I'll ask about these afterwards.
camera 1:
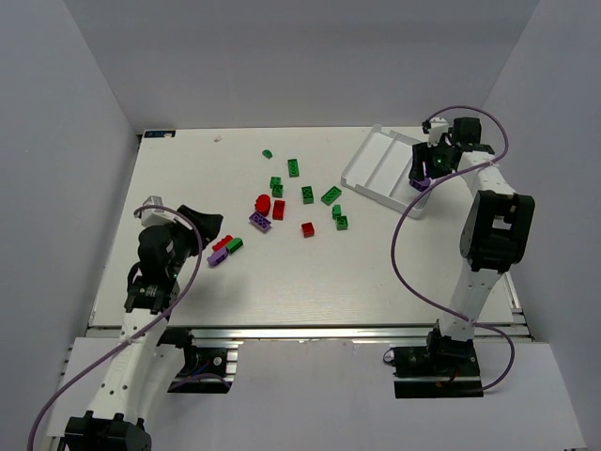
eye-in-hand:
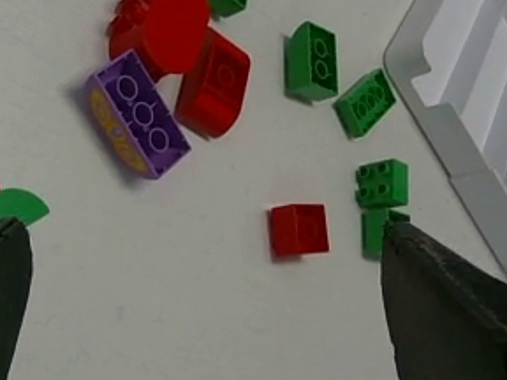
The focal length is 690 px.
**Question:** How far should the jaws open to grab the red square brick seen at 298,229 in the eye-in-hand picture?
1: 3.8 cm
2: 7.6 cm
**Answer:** 1

